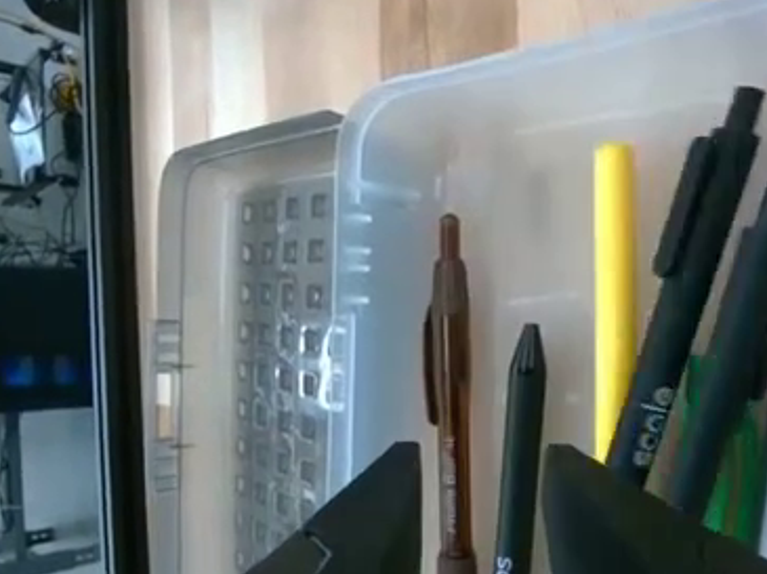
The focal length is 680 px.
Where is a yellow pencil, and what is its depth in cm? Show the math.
Position in the image: (616, 181)
Edge pixels: (616, 144), (616, 421)
Size in the image = 421 - 144 = 277 px
Real size: about 6.6 cm
Distance from the camera = focal length * real size / size in the image = 680 * 6.6 / 277 = 16.2 cm
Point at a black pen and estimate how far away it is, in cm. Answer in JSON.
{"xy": [757, 295], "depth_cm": 13.7}
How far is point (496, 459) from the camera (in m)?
0.205
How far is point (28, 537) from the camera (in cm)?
268.4
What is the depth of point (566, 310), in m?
0.185
